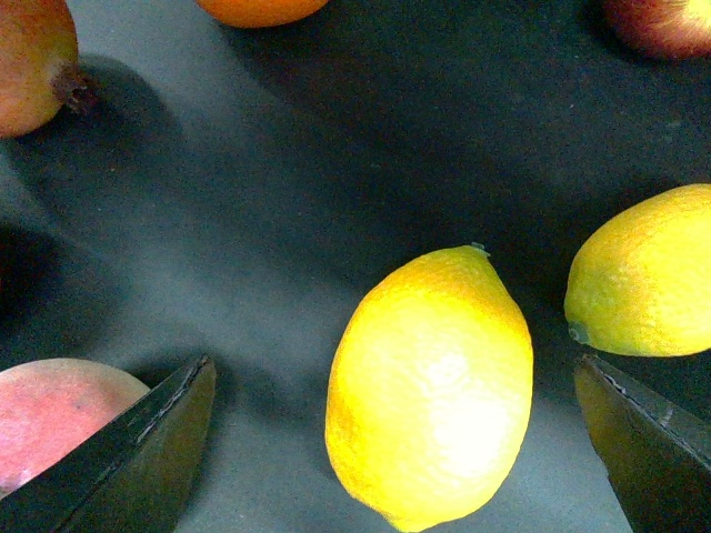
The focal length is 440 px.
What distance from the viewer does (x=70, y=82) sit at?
0.604 feet

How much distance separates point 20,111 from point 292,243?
11.8 cm

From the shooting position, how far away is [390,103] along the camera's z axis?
20.0cm

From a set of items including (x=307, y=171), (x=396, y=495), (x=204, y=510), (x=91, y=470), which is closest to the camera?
(x=91, y=470)

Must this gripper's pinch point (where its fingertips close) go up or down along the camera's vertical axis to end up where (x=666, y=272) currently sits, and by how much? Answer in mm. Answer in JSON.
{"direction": "up", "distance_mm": 22}

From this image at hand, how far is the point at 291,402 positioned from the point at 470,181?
0.391 ft

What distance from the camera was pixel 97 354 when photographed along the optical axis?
0.178 metres

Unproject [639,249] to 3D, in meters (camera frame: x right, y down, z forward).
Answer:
(0.092, -0.007, 0.142)

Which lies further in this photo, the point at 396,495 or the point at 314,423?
the point at 314,423

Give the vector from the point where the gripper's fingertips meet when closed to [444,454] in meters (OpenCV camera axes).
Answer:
(0.016, 0.025, 0.015)

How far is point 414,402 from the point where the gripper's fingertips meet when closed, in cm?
2.1

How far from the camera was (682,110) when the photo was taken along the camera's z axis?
19.8 cm

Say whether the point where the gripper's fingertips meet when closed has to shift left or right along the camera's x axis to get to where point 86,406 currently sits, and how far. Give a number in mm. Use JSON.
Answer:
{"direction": "left", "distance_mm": 83}

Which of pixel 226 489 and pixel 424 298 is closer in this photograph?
pixel 424 298

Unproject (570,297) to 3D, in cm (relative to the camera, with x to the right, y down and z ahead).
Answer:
(7.8, 0.9, 15.9)

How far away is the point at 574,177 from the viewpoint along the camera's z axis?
0.630 feet

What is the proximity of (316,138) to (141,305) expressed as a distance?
104 mm

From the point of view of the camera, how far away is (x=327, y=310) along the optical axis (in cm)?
18.1

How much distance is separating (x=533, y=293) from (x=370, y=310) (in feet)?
0.277

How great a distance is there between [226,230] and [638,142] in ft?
0.609

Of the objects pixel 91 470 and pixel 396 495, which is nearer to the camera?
pixel 91 470

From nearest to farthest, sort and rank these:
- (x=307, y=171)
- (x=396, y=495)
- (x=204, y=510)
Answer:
1. (x=396, y=495)
2. (x=204, y=510)
3. (x=307, y=171)

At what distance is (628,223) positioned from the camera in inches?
5.89

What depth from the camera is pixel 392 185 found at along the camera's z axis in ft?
0.632

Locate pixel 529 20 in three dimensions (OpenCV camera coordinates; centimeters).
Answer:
(8.3, -11.9, 20.8)

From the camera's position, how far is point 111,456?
68 mm

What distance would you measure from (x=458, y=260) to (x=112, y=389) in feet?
0.364
